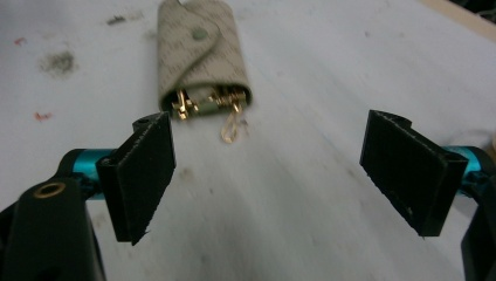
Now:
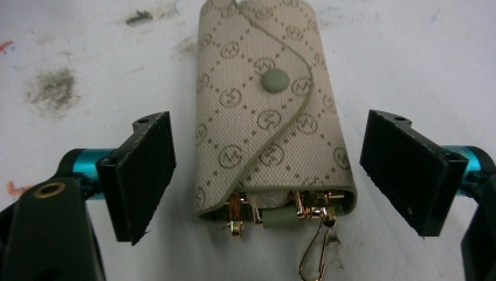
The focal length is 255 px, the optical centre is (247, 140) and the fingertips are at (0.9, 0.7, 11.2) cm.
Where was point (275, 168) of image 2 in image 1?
[200, 73]
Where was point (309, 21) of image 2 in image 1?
[225, 11]
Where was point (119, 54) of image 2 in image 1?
[104, 41]
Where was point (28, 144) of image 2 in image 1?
[45, 93]
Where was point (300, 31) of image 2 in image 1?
[217, 14]
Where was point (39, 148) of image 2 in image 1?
[53, 94]
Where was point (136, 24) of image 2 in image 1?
[114, 24]
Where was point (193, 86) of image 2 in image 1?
[156, 55]
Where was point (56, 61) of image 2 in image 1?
[59, 47]
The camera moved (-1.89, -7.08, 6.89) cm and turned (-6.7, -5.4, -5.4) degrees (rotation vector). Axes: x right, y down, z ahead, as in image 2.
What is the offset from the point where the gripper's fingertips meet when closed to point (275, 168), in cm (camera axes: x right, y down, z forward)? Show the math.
In image 1: (200, 73)
Lens distortion: small
With the camera's turn undone = (200, 73) rotated by (6.7, 5.4, 5.4) degrees = (231, 38)
Parallax in y = 38 − 168 = -130 px
Pixels from centre = 38 − 140 = -102 px
Depth = (focal length × move down − pixels from centre × move ahead) ÷ parallax = (255 × (-7.08) − (-102) × 6.89) ÷ (-130) = (-1805.4 − (-702.78)) ÷ (-130) = -1102.62 ÷ (-130) = 8.5 cm
Right of the camera = (x − centre x) × depth ÷ focal length = (275 − 247) × 8.5 ÷ 255 = 0.9 cm
Down from the camera = (y − centre y) × depth ÷ focal length = (168 − 140) × 8.5 ÷ 255 = 0.9 cm
Offset = (right, down, depth) − fingertips = (0.9, 0.9, 8.5) − (0.9, 0.7, 11.2) = (0.0, 0.2, -2.7) cm
Would the fingertips close on that exact spot? maybe
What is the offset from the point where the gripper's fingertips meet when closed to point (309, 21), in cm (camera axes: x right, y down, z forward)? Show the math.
In image 1: (225, 11)
Lens distortion: small
With the camera's turn undone = (225, 11) rotated by (6.7, 5.4, 5.4) degrees = (263, -29)
Parallax in y = -29 − 21 = -50 px
Pixels from centre = -29 − 140 = -169 px
Depth = (focal length × move down − pixels from centre × move ahead) ÷ parallax = (255 × (-7.08) − (-169) × 6.89) ÷ (-50) = (-1805.4 − (-1164.41)) ÷ (-50) = -640.99 ÷ (-50) = 12.8 cm
Right of the camera = (x − centre x) × depth ÷ focal length = (309 − 247) × 12.8 ÷ 255 = 3.1 cm
Down from the camera = (y − centre y) × depth ÷ focal length = (21 − 140) × 12.8 ÷ 255 = -6.0 cm
Offset = (right, down, depth) − fingertips = (3.1, -6.0, 12.8) − (0.9, 0.7, 11.2) = (2.2, -6.7, 1.6) cm
Would the fingertips close on that exact spot? no
